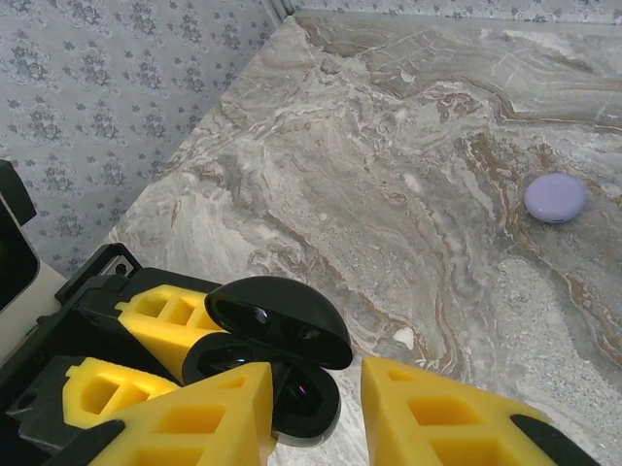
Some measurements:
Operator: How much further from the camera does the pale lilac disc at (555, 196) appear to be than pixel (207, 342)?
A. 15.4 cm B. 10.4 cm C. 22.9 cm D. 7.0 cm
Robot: C.
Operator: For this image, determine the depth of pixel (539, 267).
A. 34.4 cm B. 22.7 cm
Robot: A.
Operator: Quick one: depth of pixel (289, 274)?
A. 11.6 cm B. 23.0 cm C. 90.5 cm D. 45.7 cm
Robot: D.
